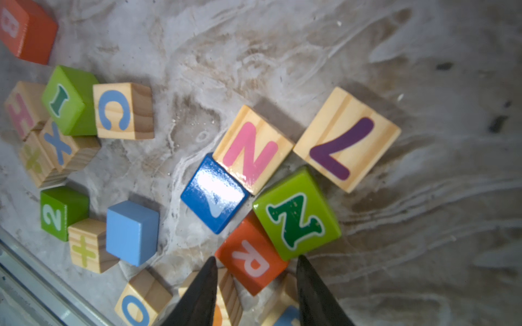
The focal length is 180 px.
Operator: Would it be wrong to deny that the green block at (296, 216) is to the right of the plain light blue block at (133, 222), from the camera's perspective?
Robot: Yes.
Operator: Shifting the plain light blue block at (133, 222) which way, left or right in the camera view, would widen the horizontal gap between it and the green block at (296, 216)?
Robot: Left.
